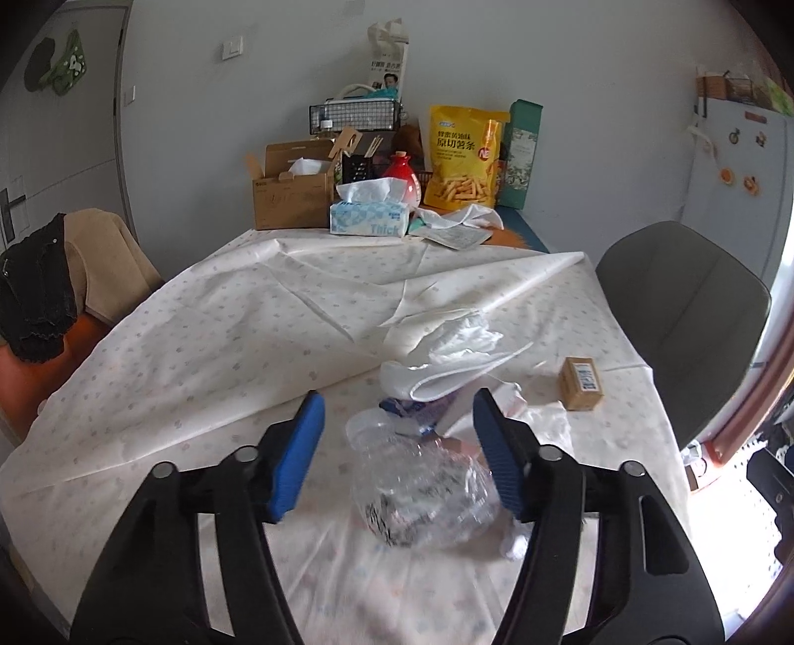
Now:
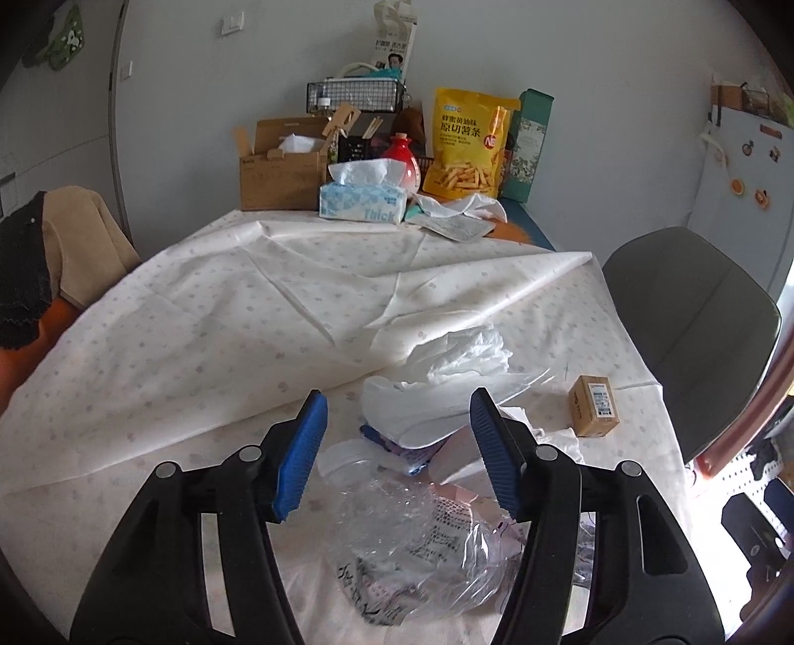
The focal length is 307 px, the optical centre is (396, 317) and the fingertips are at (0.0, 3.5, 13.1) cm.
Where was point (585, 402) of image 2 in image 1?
[571, 379]
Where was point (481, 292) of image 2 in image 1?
[478, 293]
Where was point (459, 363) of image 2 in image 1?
[454, 344]
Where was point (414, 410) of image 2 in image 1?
[421, 382]
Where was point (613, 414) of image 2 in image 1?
[598, 388]
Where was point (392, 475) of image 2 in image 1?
[406, 437]
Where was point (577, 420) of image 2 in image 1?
[566, 396]
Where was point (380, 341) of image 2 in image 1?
[392, 336]
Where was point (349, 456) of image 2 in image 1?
[371, 421]
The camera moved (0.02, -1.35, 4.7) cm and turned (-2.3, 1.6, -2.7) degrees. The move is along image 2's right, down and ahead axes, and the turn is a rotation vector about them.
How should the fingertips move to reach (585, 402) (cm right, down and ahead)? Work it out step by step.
In image 1: (571, 379)
Lens distortion: too large to triangulate
Estimated depth ≈ 20.2 cm
Right of the camera ≈ 14.9 cm
Down from the camera ≈ 6.7 cm
Offset = (right, down, depth) − fingertips = (14.9, 6.7, 20.2) − (0.0, 3.5, 13.1) = (14.9, 3.2, 7.1) cm
Between the fingers? no
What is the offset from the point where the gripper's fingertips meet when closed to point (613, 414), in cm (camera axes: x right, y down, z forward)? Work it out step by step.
In image 1: (598, 388)
Lens distortion: too large to triangulate
Estimated depth ≈ 18.9 cm
Right of the camera ≈ 17.2 cm
Down from the camera ≈ 7.6 cm
Offset = (right, down, depth) − fingertips = (17.2, 7.6, 18.9) − (0.0, 3.5, 13.1) = (17.2, 4.1, 5.8) cm
Between the fingers? no
